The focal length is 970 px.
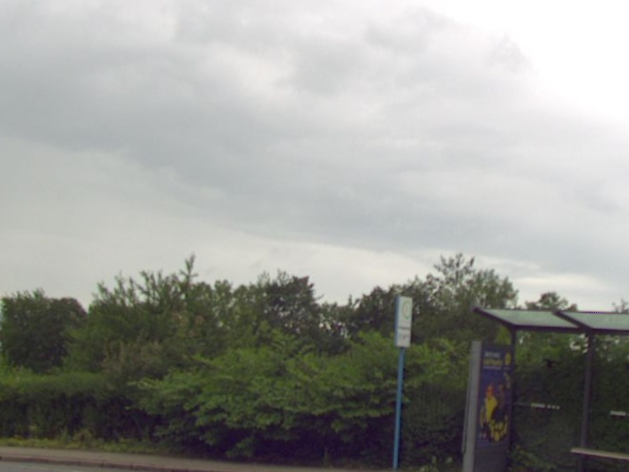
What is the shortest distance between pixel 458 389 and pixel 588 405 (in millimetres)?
2698

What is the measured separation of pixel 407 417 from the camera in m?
18.0

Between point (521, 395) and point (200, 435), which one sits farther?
point (200, 435)

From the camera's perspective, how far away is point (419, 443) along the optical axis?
58.6 ft

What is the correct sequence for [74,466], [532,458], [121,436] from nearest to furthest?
[74,466], [532,458], [121,436]

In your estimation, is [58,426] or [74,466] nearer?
[74,466]

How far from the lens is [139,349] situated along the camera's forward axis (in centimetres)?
2283

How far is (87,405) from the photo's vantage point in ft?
75.4

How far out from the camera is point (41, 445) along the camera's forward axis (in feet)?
68.7

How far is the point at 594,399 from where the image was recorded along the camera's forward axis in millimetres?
16913

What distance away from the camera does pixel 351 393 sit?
18.4 meters

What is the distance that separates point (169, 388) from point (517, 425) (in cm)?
741

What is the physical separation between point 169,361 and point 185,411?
3097 mm

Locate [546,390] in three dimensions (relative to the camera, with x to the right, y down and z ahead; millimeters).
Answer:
(4226, 2726, 17487)

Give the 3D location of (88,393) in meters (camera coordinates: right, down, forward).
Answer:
(-5.53, 3.75, 23.32)

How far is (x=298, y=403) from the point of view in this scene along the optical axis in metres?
18.3

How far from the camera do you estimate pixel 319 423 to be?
19.2 meters

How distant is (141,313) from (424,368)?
10.8 m

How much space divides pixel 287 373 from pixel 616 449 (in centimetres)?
687

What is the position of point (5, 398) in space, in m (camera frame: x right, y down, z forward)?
(-7.99, 4.08, 24.60)

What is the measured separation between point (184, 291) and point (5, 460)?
12.1 m

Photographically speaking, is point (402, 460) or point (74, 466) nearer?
point (74, 466)

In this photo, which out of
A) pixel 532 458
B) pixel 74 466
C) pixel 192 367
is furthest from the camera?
pixel 192 367
